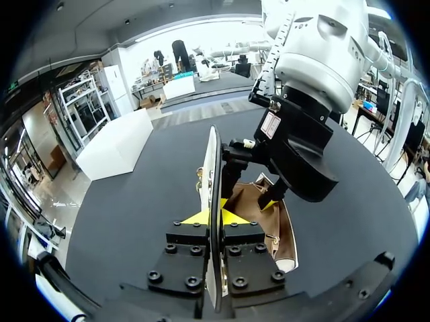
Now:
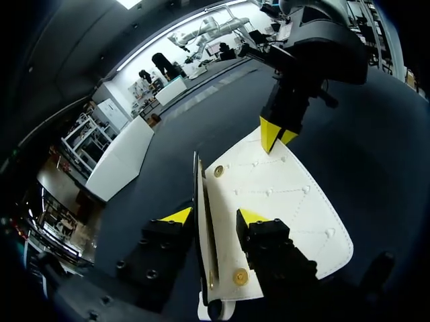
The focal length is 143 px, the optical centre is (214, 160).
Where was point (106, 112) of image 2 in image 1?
[109, 77]
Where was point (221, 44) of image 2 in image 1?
[241, 55]
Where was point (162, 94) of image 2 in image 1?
[169, 86]
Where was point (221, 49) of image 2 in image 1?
[239, 60]
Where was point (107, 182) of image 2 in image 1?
[98, 166]
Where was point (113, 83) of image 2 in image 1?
[127, 51]
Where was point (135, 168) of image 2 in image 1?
[130, 164]
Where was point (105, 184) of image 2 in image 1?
[96, 167]
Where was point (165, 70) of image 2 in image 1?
[179, 59]
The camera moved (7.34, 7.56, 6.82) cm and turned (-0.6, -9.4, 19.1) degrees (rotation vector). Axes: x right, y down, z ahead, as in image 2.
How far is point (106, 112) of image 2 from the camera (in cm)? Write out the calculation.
Match in image 1: (109, 77)
Lens distortion: too large to triangulate
Depth by eye ≈ 337.0 cm
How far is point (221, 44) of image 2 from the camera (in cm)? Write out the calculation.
Match in image 1: (241, 55)
Lens distortion: too large to triangulate
Depth by eye ≈ 321.6 cm
